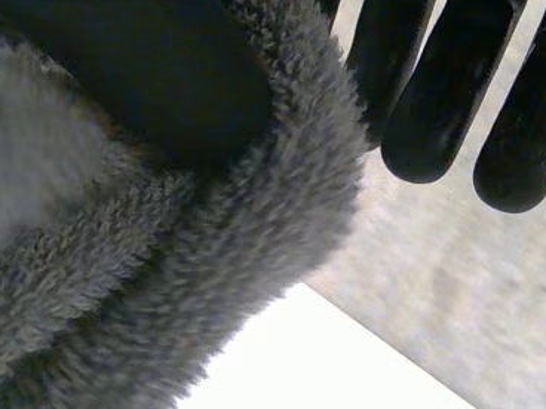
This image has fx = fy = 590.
distance camera to pixel x=487, y=354 (centimeters) = 67.6
lens-to-pixel x=319, y=391 distance (centimeters) = 59.8
pixel x=500, y=280 camera range (centimeters) = 67.1
pixel x=401, y=387 depth value (centimeters) = 66.0
depth to pixel x=321, y=306 (centimeters) = 76.6
camera range to pixel x=447, y=378 (centimeters) = 70.0
